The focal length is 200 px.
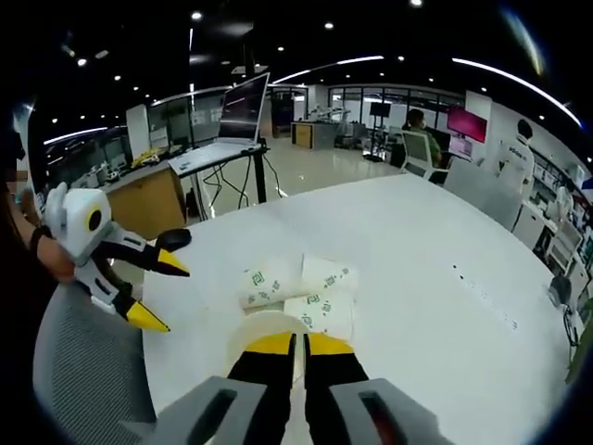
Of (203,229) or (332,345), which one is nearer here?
(332,345)

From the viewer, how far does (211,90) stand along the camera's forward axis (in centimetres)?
399.2

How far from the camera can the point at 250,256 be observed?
15.12 inches

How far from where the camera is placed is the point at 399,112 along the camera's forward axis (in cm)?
362.3

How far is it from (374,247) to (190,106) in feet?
19.847

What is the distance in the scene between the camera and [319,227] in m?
0.467

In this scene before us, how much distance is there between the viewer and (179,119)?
398.5 cm

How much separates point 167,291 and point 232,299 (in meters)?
0.138

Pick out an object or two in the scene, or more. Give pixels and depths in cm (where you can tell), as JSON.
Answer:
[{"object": "standing desk", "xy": [209, 156], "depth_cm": 52.2}, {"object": "laptop", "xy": [226, 134], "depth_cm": 64.4}, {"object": "grey mesh chair", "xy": [83, 371]}]

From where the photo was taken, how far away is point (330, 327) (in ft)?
0.683

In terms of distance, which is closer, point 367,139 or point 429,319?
point 429,319

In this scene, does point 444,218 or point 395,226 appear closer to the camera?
point 395,226

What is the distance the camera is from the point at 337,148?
457.0 centimetres

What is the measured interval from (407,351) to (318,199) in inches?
19.00

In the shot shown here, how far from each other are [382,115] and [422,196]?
3265 mm

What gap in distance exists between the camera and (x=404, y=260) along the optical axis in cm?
37.2

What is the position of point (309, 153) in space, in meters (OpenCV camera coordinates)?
(0.259, -1.880, 4.037)

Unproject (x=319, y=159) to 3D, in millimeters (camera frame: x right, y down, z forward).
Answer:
(426, -1525, 3572)
